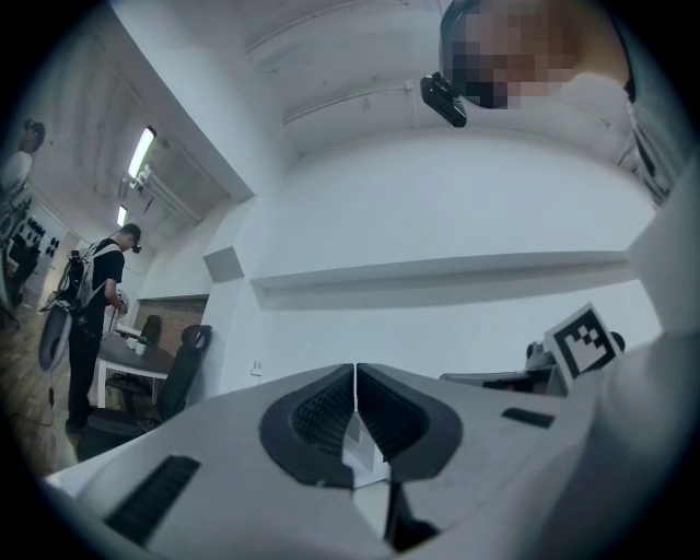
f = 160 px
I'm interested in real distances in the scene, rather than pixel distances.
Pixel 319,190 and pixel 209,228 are 180.1 centimetres apart.
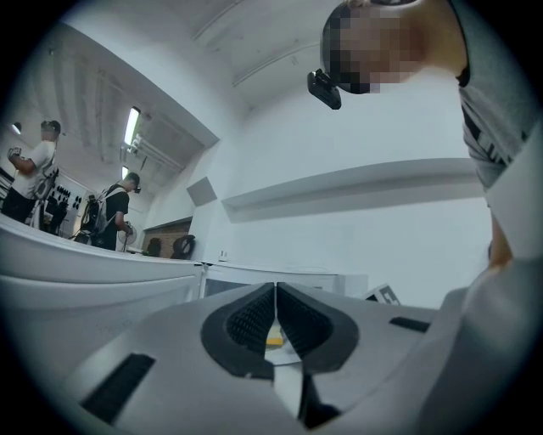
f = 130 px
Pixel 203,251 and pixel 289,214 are 66.0 centimetres apart.
